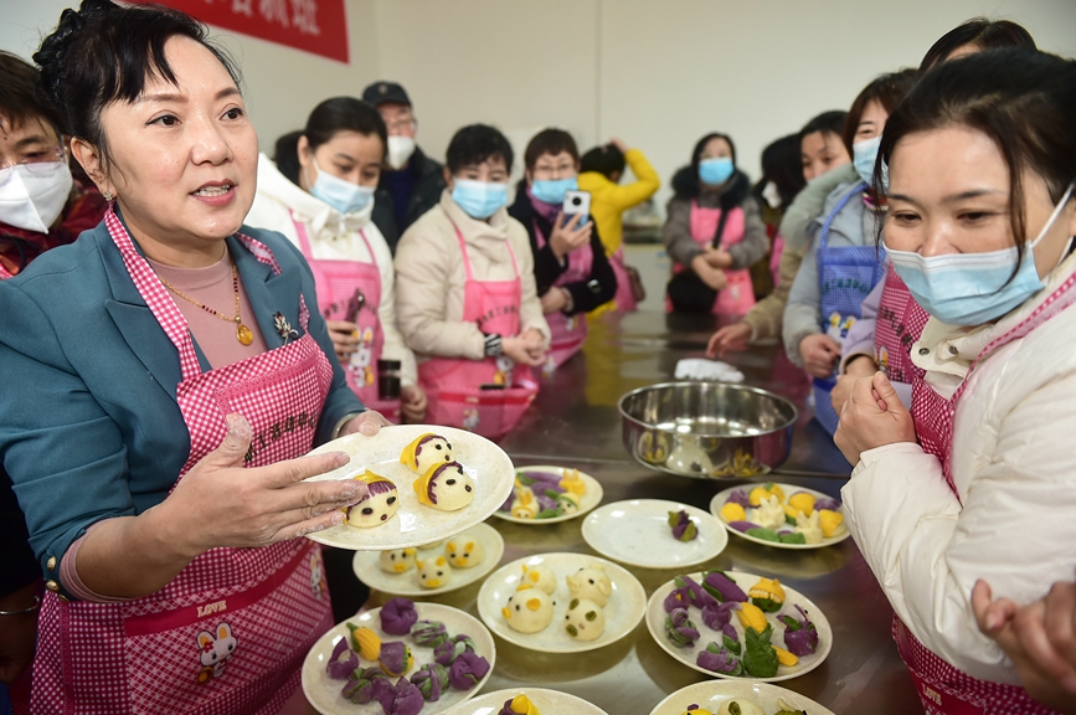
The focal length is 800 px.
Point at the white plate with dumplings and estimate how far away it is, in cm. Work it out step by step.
Location: (403, 477)
Edges: (307, 536), (513, 467)
Span in pixels = sqrt((513 - 307)^2 + (536 - 467)^2) = 217 px
Real span ≈ 26.1 cm
Distance from the camera = focal length * real span / span in pixels = 800 * 26.1 / 217 = 96.2 cm
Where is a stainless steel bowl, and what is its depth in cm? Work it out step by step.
Location: (708, 428)
Edges: (622, 423), (791, 433)
Span in pixels = sqrt((791 - 622)^2 + (433 - 423)^2) = 169 px
Real span ≈ 29.1 cm
Distance from the camera = focal length * real span / span in pixels = 800 * 29.1 / 169 = 137.8 cm
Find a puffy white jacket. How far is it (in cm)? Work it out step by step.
Location: (334, 246)
Edges: (260, 157), (416, 380)
Span in pixels = sqrt((416 - 260)^2 + (380 - 157)^2) = 272 px
Real span ≈ 54.3 cm
Distance from the camera = focal length * real span / span in pixels = 800 * 54.3 / 272 = 159.7 cm
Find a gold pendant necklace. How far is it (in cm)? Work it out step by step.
Location: (237, 319)
Edges: (158, 276), (253, 333)
Span in pixels = sqrt((253 - 158)^2 + (333 - 276)^2) = 111 px
Real span ≈ 13.8 cm
Distance from the camera = focal length * real span / span in pixels = 800 * 13.8 / 111 = 99.5 cm
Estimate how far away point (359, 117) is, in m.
1.555
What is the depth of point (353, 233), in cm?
167.0
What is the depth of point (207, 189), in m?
0.906
